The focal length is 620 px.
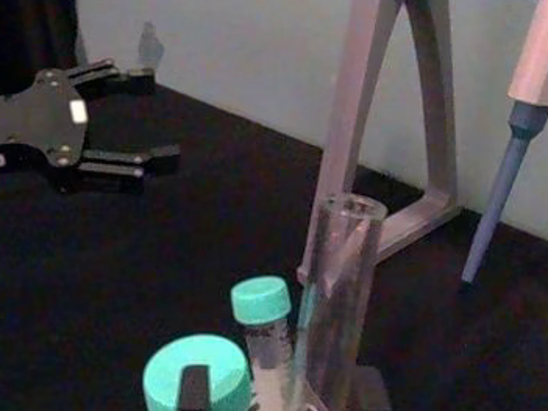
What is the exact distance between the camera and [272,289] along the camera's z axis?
22.3 cm

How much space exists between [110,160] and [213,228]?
6.42 inches

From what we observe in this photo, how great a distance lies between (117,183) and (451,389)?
22.2 cm

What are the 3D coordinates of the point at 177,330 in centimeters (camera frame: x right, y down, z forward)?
(-6.2, 8.0, 39.2)

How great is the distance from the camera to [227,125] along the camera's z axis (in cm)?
68.8

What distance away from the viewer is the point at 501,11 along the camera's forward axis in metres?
0.44

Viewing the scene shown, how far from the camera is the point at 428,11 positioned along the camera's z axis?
0.39m

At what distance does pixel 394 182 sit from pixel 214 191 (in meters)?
0.16

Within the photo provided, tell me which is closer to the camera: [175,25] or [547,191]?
[547,191]

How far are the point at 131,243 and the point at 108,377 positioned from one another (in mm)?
147

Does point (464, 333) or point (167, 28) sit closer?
point (464, 333)

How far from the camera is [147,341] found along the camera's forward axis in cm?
38.4

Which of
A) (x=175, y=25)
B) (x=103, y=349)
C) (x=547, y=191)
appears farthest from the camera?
(x=175, y=25)

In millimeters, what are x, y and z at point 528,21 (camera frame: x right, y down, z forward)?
(177, -129, 431)

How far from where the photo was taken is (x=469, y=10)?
0.46 m

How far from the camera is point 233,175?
58.4 centimetres

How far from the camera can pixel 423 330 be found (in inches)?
15.38

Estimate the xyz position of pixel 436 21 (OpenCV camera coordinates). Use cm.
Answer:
(10.4, -11.9, 39.7)

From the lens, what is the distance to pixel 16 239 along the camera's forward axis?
1.611 feet

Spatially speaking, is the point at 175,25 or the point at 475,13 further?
the point at 175,25

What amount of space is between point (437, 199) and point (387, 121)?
0.324 ft

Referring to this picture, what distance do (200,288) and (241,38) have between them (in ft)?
1.11

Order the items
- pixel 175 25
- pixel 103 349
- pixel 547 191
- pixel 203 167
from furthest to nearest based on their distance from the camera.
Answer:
pixel 175 25 → pixel 203 167 → pixel 547 191 → pixel 103 349
